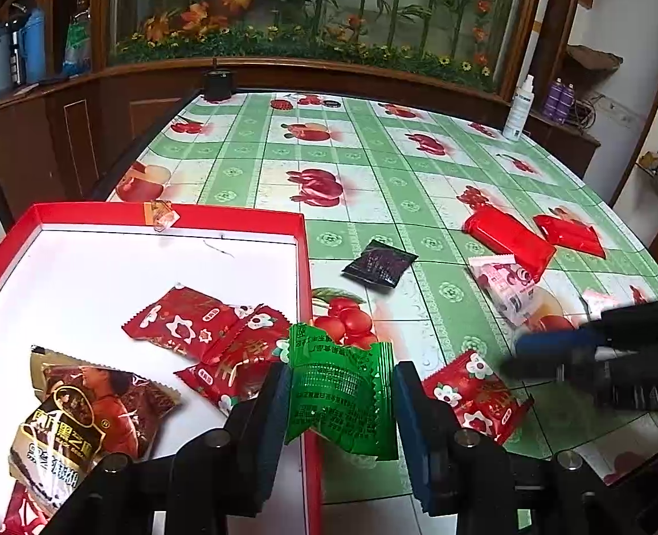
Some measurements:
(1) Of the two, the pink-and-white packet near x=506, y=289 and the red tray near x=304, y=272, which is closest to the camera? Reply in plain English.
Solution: The nearer one is the red tray.
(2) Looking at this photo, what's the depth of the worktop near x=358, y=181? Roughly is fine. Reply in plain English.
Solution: The worktop near x=358, y=181 sits about 16 inches away.
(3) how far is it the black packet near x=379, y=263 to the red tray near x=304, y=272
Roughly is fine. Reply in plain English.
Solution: Approximately 3 inches.
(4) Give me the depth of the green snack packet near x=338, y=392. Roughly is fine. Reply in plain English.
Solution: I'd say 4 inches.
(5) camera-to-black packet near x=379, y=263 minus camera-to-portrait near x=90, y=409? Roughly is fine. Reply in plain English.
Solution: The gap is 6 inches.
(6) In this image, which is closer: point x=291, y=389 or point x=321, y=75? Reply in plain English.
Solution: Point x=291, y=389 is in front.
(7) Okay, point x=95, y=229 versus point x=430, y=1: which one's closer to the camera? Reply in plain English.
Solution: It looks like point x=95, y=229 is nearer.
